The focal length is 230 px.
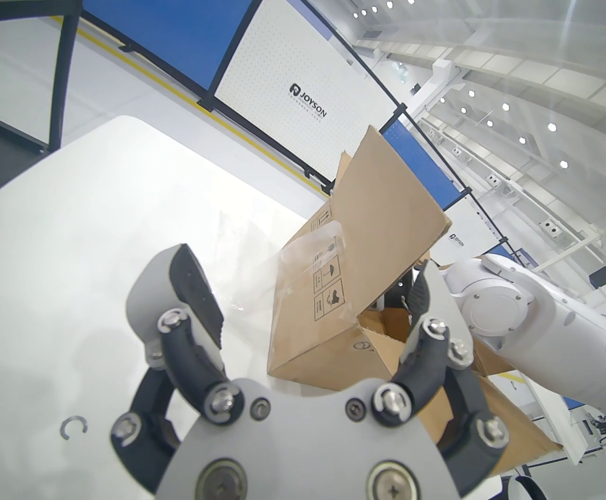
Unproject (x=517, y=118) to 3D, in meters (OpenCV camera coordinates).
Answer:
(5.814, -3.670, 5.801)

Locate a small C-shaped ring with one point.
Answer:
(72, 427)

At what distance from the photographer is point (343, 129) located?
2201 mm

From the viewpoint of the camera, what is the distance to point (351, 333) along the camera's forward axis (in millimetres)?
204

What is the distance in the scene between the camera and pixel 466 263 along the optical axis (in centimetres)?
32.8

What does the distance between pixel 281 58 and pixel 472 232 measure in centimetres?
316.2

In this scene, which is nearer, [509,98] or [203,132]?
[203,132]

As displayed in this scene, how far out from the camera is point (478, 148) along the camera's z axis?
22.453ft

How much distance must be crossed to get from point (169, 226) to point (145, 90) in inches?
75.73

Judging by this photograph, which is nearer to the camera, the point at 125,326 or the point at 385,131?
the point at 125,326

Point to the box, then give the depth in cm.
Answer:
[379,228], 21.8 cm

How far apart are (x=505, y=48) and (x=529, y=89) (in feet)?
3.89

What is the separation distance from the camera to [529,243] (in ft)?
19.26

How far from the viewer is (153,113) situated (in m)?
1.47

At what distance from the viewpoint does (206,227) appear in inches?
14.46

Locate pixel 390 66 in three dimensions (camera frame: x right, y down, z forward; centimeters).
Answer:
(260.1, -584.4, 691.0)

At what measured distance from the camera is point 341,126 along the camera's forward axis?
2189mm

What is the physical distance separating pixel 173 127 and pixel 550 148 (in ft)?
28.22

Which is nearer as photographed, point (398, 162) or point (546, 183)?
point (398, 162)
